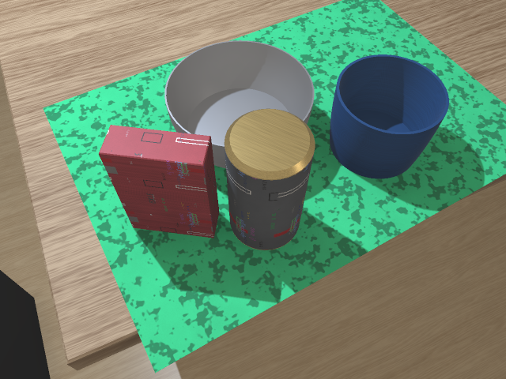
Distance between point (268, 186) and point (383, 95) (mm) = 232
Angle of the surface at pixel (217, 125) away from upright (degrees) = 90
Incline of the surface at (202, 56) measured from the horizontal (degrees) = 87
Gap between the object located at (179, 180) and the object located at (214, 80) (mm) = 34
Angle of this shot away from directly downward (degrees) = 33
